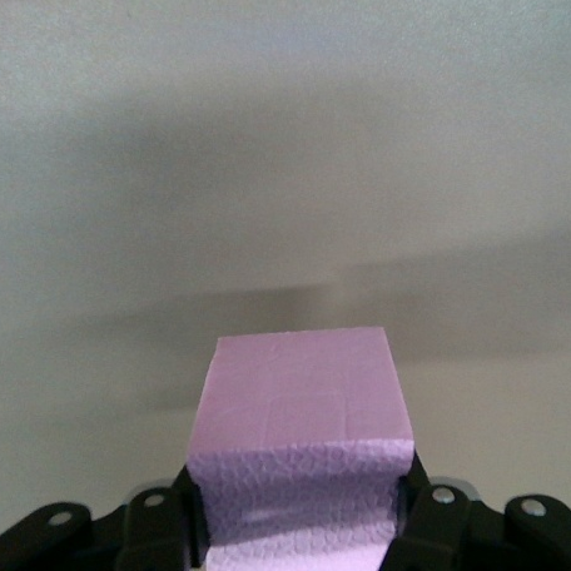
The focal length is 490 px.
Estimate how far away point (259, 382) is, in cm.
14.1
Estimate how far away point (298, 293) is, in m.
0.246
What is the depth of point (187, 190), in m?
0.223
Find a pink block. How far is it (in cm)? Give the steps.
Pixel: (302, 445)
Edges: (189, 449), (413, 449)
Size in pixels = 413 - 189 = 224 px
Actual size: about 5.5 cm
Depth = focal length * actual size / size in pixels = 490 * 5.5 / 224 = 12.0 cm
